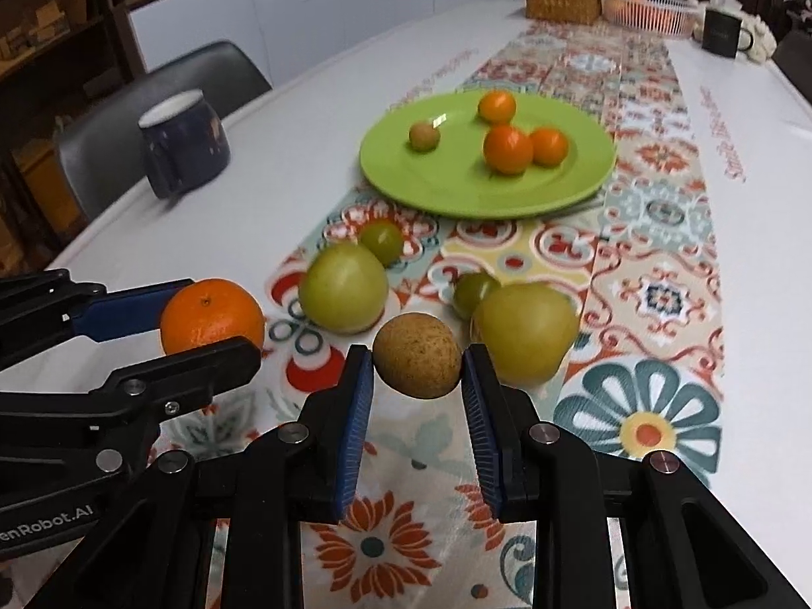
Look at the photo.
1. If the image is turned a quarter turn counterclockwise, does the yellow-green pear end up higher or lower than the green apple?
Higher.
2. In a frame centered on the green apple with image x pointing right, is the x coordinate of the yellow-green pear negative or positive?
Positive.
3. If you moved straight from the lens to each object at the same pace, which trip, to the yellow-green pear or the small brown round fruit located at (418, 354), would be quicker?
The small brown round fruit.
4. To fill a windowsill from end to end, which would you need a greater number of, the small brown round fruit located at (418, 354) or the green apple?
The small brown round fruit.
